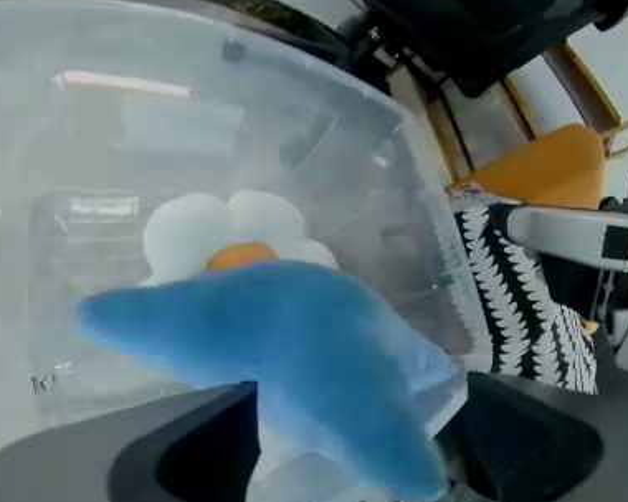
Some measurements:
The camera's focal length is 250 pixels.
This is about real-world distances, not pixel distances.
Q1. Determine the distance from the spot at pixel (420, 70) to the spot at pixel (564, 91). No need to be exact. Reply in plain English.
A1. A string stretched from the spot at pixel (420, 70) to the spot at pixel (564, 91) would measure 63 centimetres.

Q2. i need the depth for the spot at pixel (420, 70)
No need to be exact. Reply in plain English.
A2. From the lens, the spot at pixel (420, 70) is about 91 centimetres away.

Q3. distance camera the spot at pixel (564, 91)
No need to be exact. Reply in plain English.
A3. Looking through the camera, the spot at pixel (564, 91) is about 57 centimetres away.

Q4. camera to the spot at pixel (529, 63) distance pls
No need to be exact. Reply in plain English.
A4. The spot at pixel (529, 63) appears at a camera distance of 65 centimetres.

